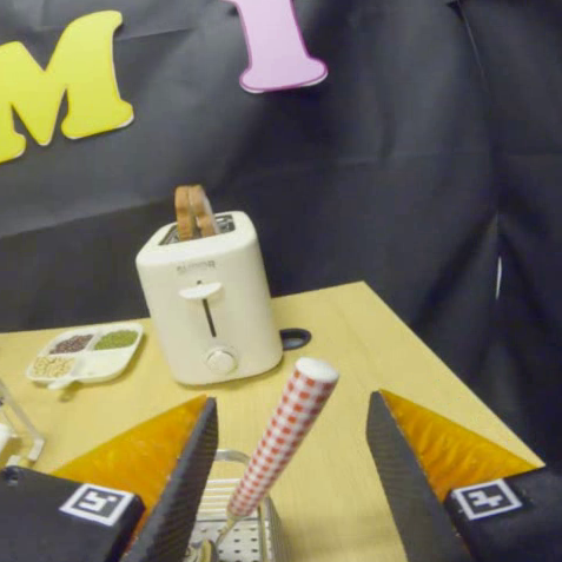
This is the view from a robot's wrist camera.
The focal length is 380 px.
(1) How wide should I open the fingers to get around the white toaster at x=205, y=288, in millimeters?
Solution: Looks like 117 millimeters.
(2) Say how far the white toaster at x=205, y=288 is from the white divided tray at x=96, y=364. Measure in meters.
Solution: About 0.218 meters apart.
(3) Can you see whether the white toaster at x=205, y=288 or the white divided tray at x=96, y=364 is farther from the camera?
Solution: The more distant is the white divided tray.
